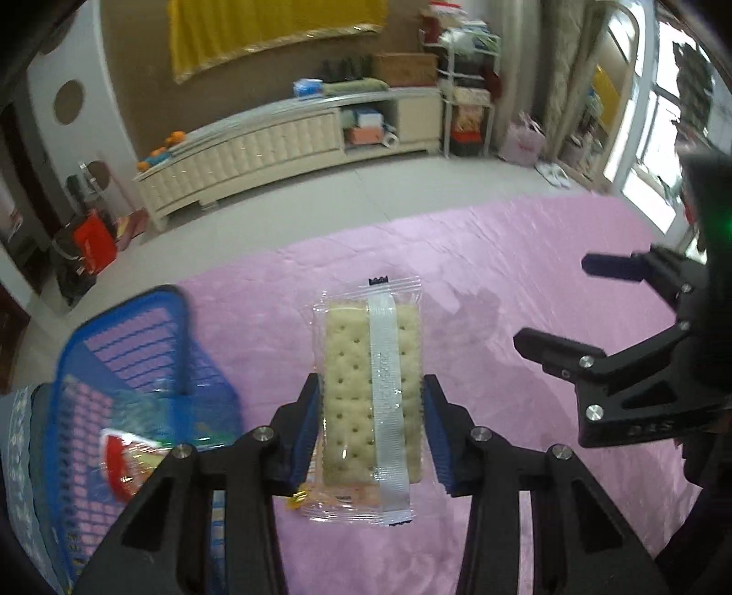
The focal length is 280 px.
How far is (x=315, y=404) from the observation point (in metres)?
0.104

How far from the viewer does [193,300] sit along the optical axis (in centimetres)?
32.7

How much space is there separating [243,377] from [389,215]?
974mm

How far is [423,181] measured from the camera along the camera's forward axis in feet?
4.085

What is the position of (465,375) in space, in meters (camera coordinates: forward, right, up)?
(0.256, 0.093, -0.065)

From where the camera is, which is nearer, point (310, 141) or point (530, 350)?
point (530, 350)

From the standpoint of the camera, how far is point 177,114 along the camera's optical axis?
3.298 feet

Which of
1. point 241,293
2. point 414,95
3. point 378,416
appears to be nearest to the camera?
point 378,416

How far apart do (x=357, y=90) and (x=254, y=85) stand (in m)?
0.593

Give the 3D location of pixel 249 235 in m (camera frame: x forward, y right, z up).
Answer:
(1.089, -0.515, 0.308)

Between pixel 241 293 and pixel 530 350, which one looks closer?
pixel 530 350

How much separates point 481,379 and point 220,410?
0.783ft

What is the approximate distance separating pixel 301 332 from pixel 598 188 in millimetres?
1967

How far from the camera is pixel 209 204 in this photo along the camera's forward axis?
123.3 centimetres

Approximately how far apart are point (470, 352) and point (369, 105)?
141.5 cm

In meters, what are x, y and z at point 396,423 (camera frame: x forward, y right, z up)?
(0.112, 0.011, -0.049)

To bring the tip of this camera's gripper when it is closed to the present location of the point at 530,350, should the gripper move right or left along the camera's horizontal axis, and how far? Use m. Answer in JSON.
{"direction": "right", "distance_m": 0.079}

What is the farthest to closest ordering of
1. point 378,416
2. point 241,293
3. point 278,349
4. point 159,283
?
1. point 159,283
2. point 241,293
3. point 278,349
4. point 378,416

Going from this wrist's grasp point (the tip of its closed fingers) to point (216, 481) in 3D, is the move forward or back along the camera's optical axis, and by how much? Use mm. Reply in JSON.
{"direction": "back", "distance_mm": 70}

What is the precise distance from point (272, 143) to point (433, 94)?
0.855 metres

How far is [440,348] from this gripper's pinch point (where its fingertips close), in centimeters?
16.0

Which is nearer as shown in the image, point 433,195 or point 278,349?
point 278,349

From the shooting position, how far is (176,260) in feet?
3.444

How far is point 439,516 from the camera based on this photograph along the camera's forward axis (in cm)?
18.0

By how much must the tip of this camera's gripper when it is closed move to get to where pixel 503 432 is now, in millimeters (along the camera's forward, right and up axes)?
(88, 123, -79)

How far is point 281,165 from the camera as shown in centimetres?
122.5

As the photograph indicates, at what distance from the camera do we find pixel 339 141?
1.230m
